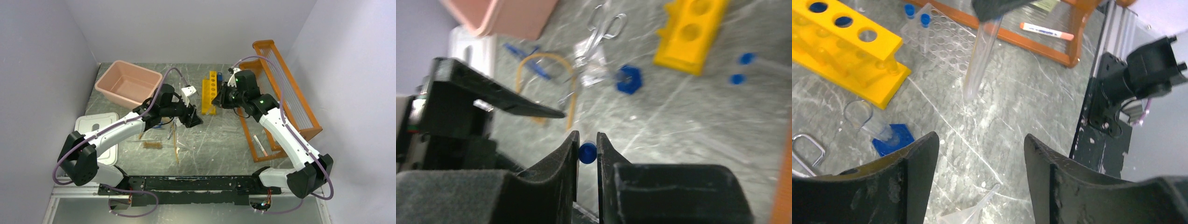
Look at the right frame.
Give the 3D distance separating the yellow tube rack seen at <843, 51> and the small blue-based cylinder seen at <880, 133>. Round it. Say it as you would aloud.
Eight inches.

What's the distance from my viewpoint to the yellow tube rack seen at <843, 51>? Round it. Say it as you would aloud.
Twelve inches.

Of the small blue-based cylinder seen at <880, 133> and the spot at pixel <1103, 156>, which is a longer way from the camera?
The spot at pixel <1103, 156>.

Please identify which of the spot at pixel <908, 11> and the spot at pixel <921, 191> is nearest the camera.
The spot at pixel <921, 191>.

